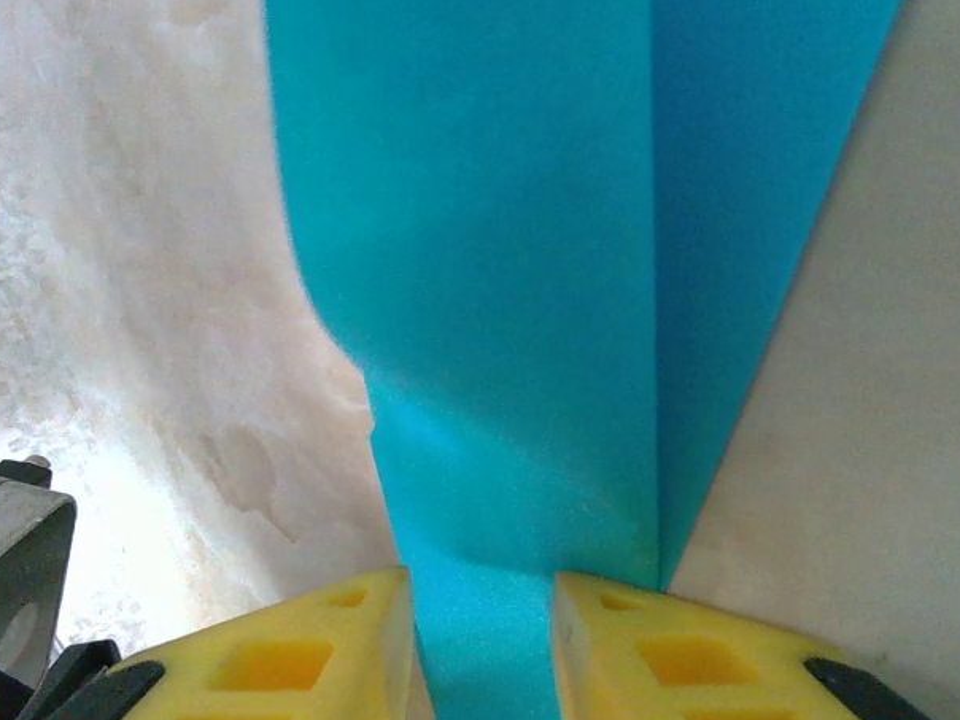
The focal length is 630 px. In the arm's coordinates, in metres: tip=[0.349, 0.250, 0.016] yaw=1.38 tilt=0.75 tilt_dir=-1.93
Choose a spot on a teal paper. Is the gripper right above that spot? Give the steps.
Teal paper: at (479, 196)
Going straight down, the gripper lands at: (511, 585)
Error right in the image ≈ -0.004 m
Error up in the image ≈ 0.057 m
Image right, in the arm's axes = (cos(yaw), sin(yaw)) = (cos(1.38), sin(1.38)) = (0.190, 0.982)
Image up, in the arm's axes = (-sin(yaw), cos(yaw)) = (-0.982, 0.190)
Move = error right × image right + error up × image up = -0.004 × (0.190, 0.982) + 0.057 × (-0.982, 0.190) = (-0.057, 0.007) m
Target = tip + move = (0.349, 0.250) + (-0.057, 0.007) = (0.292, 0.257) m
Length of the move = √((-0.057)² + 0.007²) = 0.057 m
Lined up (within 0.02 m)? 0.057 ≥ 0.02, so no
